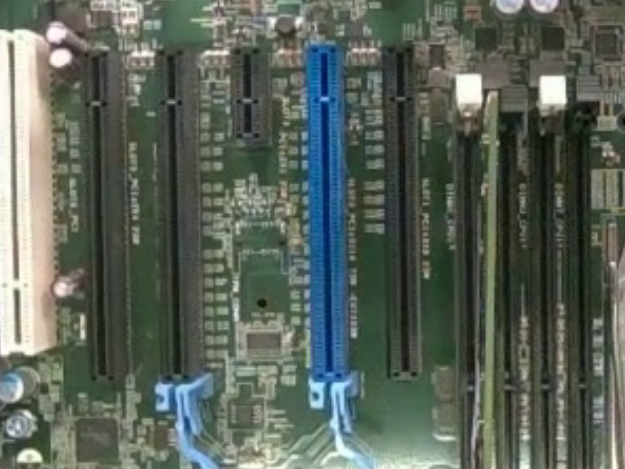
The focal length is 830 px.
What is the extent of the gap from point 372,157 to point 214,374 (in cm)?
7.5

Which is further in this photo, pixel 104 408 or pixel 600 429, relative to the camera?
pixel 104 408

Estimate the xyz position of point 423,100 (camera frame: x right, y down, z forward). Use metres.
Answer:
(0.031, -0.037, 0.229)

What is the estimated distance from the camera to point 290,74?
0.234 m

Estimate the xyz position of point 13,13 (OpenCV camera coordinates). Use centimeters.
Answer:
(-8.2, -6.2, 24.4)

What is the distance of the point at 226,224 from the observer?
0.784 feet

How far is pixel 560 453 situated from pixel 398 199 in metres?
0.084

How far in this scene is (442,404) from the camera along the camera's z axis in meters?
0.232

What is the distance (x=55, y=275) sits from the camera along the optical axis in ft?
0.804

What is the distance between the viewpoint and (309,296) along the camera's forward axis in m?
0.230

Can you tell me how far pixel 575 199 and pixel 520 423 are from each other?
0.211ft

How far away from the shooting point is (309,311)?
0.230 metres

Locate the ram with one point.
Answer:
[488,305]

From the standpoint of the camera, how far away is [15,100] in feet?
0.763

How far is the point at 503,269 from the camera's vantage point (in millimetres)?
226

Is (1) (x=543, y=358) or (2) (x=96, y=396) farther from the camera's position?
(2) (x=96, y=396)
